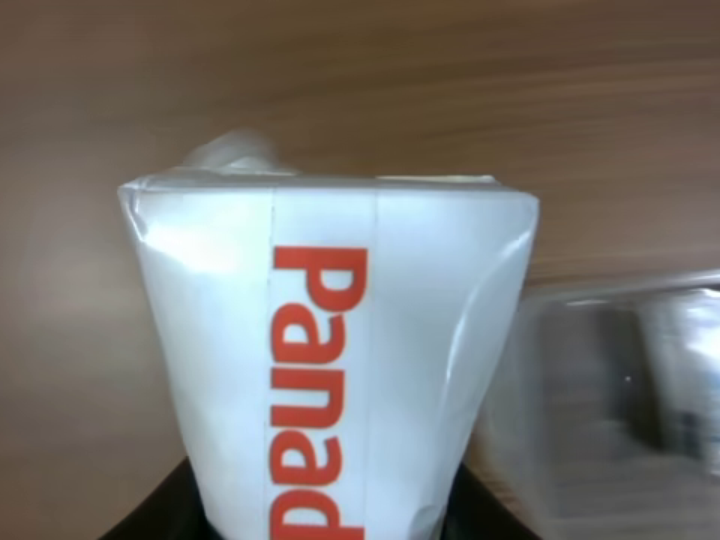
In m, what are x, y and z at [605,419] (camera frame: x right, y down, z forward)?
(0.164, 0.100, 0.336)

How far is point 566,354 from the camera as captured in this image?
13.37 inches

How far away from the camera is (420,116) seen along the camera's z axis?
1.165 feet

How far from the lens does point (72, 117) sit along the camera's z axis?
0.339 metres

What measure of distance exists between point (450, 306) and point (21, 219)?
1.211 feet

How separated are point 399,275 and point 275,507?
0.033 meters

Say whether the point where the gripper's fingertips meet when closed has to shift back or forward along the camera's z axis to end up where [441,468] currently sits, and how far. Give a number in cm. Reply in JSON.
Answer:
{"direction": "back", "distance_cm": 3.1}

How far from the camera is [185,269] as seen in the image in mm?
60

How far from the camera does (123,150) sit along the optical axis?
1.111ft

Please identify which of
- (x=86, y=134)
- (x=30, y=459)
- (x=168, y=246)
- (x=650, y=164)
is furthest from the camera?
(x=650, y=164)

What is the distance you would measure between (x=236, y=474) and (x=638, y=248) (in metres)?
0.362

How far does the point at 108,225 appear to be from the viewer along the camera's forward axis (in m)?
0.331

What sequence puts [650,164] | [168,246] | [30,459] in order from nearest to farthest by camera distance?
[168,246] → [30,459] → [650,164]

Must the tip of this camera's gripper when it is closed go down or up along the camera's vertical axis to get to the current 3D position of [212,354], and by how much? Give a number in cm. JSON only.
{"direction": "up", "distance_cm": 2.3}

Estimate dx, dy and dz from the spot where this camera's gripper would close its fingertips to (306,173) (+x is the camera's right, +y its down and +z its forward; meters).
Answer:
(-0.031, -0.103, 0.250)

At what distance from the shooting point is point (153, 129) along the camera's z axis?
34.2 centimetres

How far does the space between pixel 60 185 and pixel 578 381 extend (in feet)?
1.266

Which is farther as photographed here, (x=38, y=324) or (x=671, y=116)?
(x=671, y=116)

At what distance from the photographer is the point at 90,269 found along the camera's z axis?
327 millimetres

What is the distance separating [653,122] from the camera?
14.38 inches

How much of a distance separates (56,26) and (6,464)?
315 millimetres

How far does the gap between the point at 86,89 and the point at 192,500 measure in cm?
37.0

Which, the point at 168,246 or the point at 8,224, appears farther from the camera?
the point at 8,224

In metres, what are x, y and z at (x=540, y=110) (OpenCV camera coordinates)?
(0.130, -0.116, 0.361)

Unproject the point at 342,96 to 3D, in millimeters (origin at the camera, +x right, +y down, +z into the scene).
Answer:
(-13, -126, 353)

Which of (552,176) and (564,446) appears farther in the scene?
(552,176)

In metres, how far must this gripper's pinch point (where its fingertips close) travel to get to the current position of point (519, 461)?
0.277
